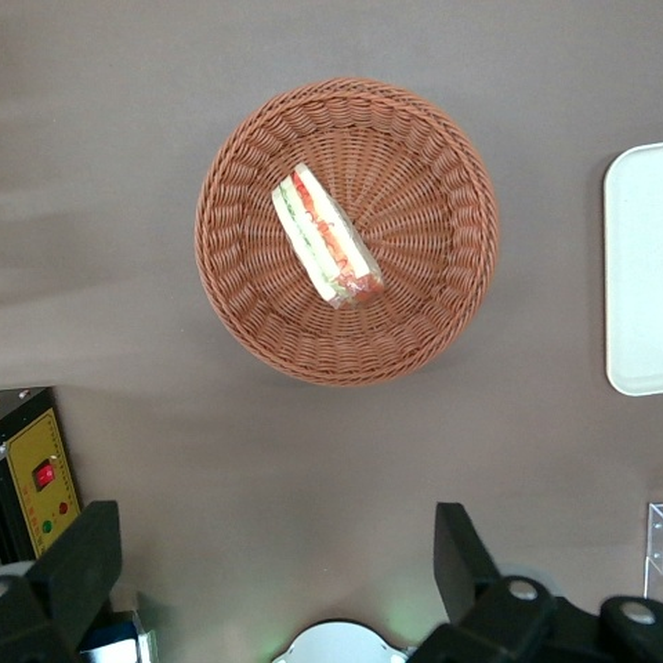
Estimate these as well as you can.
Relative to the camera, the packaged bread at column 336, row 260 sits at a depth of 0.46m.
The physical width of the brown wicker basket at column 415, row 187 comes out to 0.29m.
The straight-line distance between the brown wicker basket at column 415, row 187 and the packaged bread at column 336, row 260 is 0.14m.
